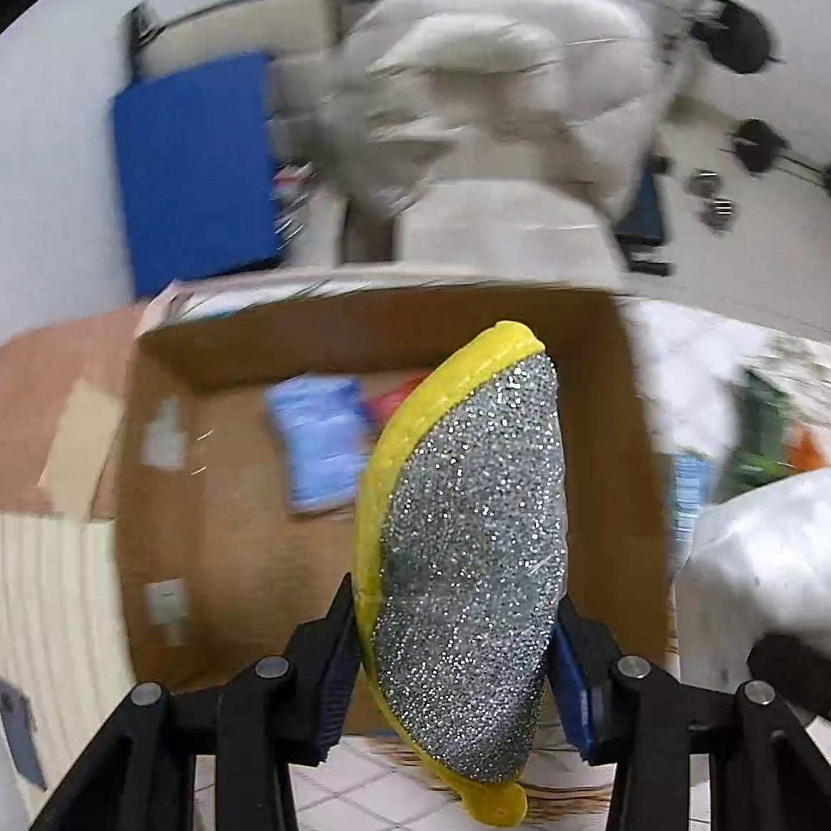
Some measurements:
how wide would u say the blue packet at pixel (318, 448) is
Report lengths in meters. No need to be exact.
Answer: Around 0.06 meters
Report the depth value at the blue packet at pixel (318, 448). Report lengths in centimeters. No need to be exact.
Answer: Around 29 centimeters
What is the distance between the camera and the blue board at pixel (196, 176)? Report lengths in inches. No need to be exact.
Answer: Around 21 inches
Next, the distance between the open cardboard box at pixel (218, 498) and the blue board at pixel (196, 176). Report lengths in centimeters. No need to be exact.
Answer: Around 62 centimeters
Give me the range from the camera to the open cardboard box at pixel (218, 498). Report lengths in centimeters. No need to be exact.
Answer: Around 32 centimeters
